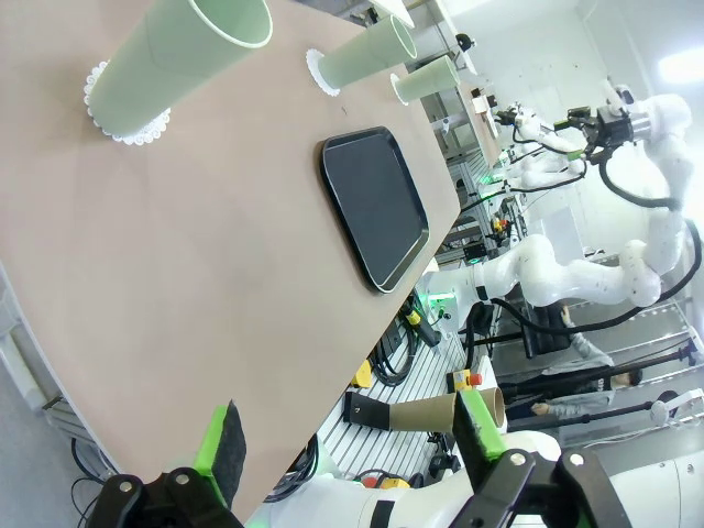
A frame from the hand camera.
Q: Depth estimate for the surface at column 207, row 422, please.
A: approx. 31.9 centimetres
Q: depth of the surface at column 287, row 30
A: approx. 58.5 centimetres
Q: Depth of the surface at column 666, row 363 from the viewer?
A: approx. 286.6 centimetres
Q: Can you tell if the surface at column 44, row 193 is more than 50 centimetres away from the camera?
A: no
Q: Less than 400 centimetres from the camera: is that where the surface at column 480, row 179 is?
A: yes
